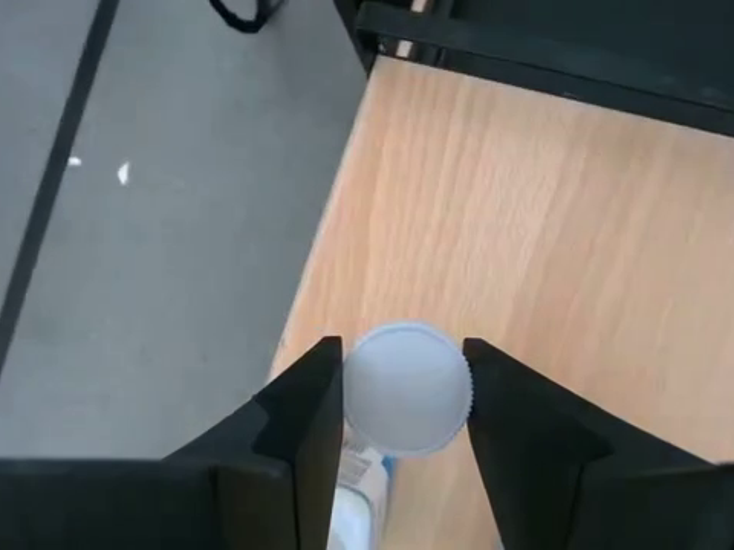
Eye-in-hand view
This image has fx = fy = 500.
What depth would a depth sensor at the camera report for the spot at [285, 414]?
Answer:
Approx. 0.07 meters
Which one is more distant from the lens: the spot at [297, 347] or the spot at [90, 275]?
Answer:
The spot at [90, 275]
Which lies at a shorter distance from the camera: the spot at [465, 480] or the spot at [214, 129]?
Answer:
The spot at [465, 480]
In this photo, does the spot at [240, 29] lie less than 2.6 meters from the point the shot was taken from?
Answer:
Yep
How far off is the spot at [155, 355] from whoever took this picture?
Answer:
Approx. 1.28 meters
Determine the distance from the spot at [240, 29] to the spot at [90, 275].
Answer:
Approx. 0.76 meters
